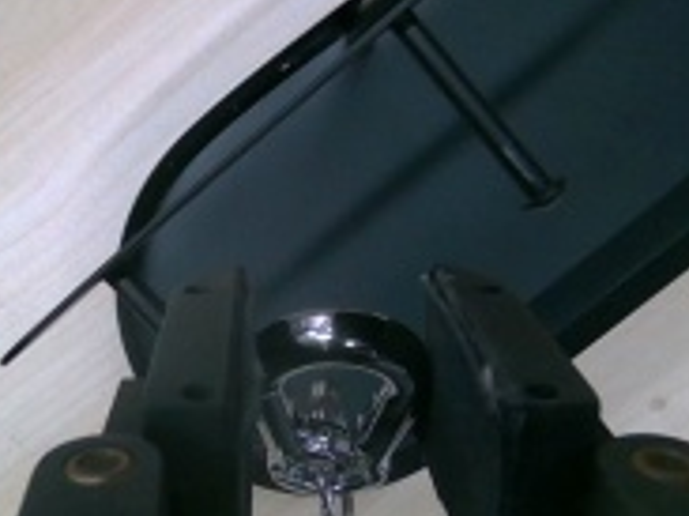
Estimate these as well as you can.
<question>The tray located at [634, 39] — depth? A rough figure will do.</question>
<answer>~33cm</answer>
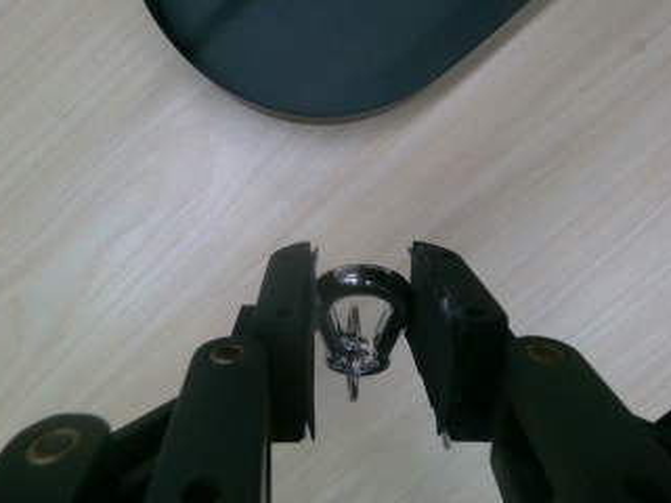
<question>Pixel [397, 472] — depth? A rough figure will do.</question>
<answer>~23cm</answer>
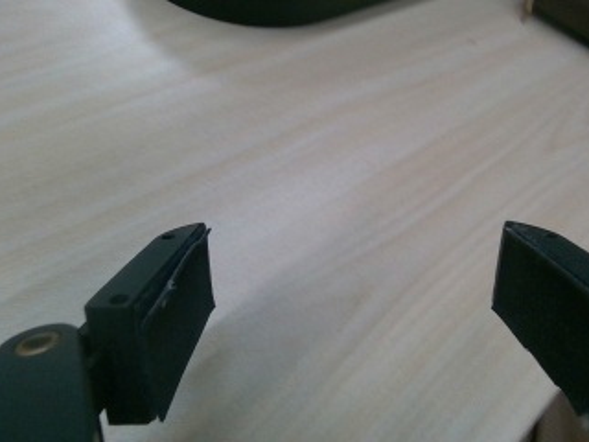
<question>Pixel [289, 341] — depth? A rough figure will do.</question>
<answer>~14cm</answer>
